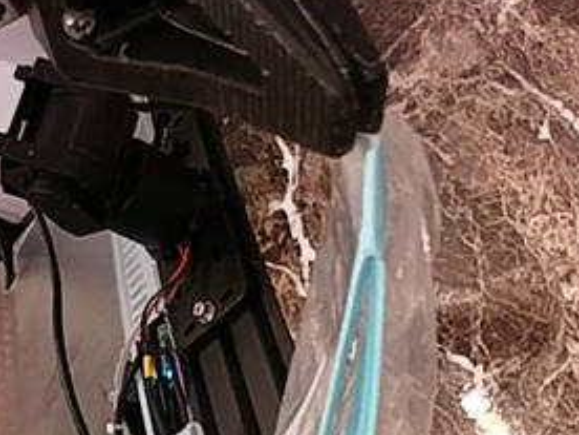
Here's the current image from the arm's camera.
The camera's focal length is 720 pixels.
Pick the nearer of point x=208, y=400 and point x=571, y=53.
Point x=571, y=53.
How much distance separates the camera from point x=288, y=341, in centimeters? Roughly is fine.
Roughly 39 cm.
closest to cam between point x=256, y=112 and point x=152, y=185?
Point x=256, y=112.
